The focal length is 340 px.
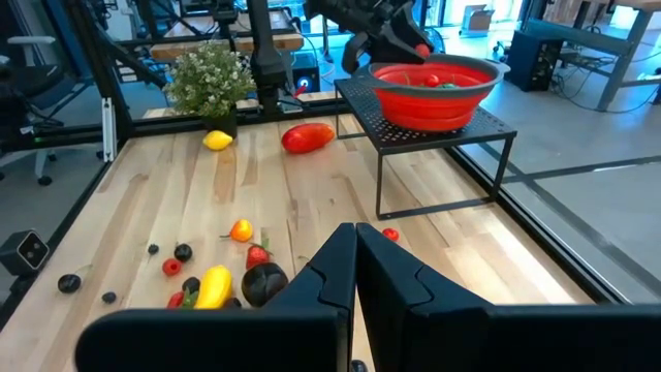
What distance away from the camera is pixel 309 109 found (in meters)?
0.90

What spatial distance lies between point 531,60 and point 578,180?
55.34 inches

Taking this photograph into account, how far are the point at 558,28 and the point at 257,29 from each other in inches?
125.09

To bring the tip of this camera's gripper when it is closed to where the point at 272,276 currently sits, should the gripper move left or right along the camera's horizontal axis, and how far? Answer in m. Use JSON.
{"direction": "left", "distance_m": 0.078}

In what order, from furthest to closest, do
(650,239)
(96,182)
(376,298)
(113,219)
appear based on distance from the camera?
(650,239) > (96,182) > (113,219) > (376,298)

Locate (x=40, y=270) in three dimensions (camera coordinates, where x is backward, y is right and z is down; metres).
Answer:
(-0.482, -0.416, 0.122)

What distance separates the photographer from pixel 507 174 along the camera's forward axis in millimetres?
2058

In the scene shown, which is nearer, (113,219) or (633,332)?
(633,332)

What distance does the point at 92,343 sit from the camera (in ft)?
0.12

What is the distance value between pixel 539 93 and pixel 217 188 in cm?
340.5

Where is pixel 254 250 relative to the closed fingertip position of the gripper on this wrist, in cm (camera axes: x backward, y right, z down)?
(-36.2, -11.3, 7.2)

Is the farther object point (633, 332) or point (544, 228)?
point (544, 228)

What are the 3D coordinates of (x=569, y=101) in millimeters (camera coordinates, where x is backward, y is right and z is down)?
(-2921, 2128, -741)

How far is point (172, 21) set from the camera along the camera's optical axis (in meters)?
1.96

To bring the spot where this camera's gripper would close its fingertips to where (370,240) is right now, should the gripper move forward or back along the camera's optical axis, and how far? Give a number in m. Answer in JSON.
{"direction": "back", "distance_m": 0.019}

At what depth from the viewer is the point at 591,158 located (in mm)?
2161

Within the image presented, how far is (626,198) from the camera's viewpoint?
1.82m

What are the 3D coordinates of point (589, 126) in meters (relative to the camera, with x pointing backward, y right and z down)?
(-2.525, 1.989, -0.453)

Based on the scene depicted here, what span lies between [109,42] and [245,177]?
42.6 centimetres

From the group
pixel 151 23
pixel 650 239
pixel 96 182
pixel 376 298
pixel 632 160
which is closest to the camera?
pixel 376 298

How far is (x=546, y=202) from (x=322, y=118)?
1.55 meters

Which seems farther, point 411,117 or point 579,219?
point 579,219

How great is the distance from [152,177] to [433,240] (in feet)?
1.83

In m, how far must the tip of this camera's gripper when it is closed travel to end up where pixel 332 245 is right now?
0.03

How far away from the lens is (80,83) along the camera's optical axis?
3491 millimetres

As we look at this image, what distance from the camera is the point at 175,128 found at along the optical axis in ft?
2.80

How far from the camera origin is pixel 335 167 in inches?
27.15
